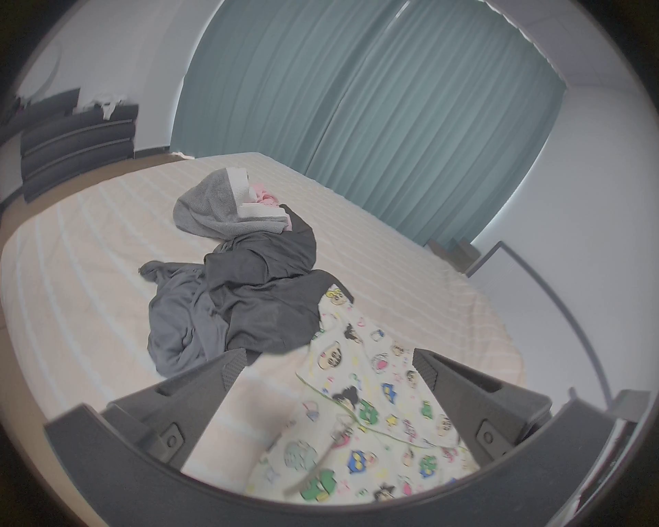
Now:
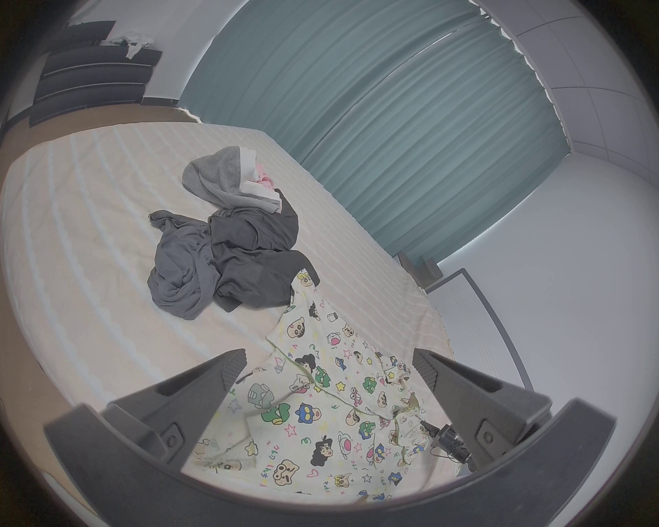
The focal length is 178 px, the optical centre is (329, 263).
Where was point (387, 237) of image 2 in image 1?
[413, 227]
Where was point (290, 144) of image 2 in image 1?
[289, 158]
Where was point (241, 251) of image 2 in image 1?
[249, 289]
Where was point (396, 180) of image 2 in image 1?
[407, 165]
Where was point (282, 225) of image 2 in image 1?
[295, 244]
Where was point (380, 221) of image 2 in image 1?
[402, 212]
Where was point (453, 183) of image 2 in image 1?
[467, 152]
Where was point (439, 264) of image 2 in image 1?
[473, 242]
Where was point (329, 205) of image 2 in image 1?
[344, 208]
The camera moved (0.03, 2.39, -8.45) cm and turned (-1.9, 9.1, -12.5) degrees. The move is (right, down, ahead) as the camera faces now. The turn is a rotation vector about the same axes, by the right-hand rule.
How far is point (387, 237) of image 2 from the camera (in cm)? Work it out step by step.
Same point in image 1: (413, 227)
Lens distortion: small
Corrected for the turn = (413, 227) rotated by (1.9, -9.1, 12.5) degrees = (387, 238)
Disparity in y = 238 - 237 = 1 px, too small to triangulate
Depth: about 171.3 cm
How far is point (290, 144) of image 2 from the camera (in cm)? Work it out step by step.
Same point in image 1: (289, 158)
Lens distortion: too large to triangulate
Depth: about 135.3 cm
